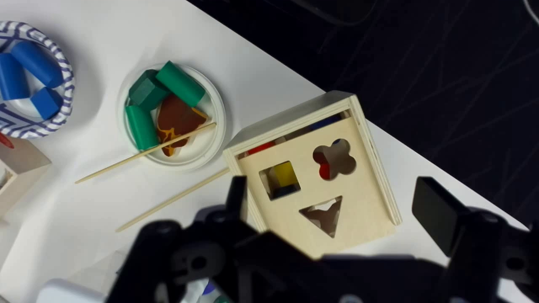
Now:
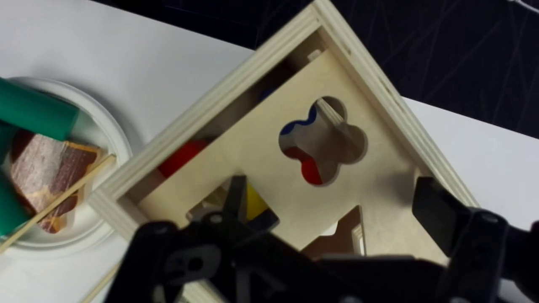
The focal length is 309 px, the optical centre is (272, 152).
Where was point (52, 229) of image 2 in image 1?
[167, 154]
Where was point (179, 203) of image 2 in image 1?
[257, 165]
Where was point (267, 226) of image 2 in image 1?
[290, 191]
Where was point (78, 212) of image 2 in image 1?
[183, 148]
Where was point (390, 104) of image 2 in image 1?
[370, 153]
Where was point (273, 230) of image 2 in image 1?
[296, 193]
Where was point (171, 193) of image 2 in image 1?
[256, 160]
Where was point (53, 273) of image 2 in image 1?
[157, 179]
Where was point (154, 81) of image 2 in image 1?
[251, 85]
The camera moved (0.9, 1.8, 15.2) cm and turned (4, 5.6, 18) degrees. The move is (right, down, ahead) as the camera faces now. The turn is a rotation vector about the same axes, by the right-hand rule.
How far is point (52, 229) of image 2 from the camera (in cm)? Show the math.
In image 1: (167, 154)
Lens distortion: small
With the camera's turn undone = (167, 154) rotated by (-4, -5.6, -18) degrees = (141, 215)
Shift in x = 141 - 52 = 89 px
Pixels from centre = 141 - 272 = -131 px
Depth = (focal length * move right - pixels from centre * move ahead) / shift = (309 * 0.9 - (-131) * 15.2) / 89 = (278.1 - (-1991.2)) / 89 = 2269.3 / 89 = 25.5 cm
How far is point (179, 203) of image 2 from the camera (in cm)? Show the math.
In image 1: (257, 165)
Lens distortion: small
With the camera's turn undone = (257, 165) rotated by (-4, -5.6, -18) degrees = (235, 195)
Shift in x = 235 - 179 = 56 px
Pixels from centre = 235 - 272 = -37 px
Depth = (focal length * move right - pixels from centre * move ahead) / shift = (309 * 0.9 - (-37) * 15.2) / 56 = (278.1 - (-562.4)) / 56 = 840.5 / 56 = 15.0 cm
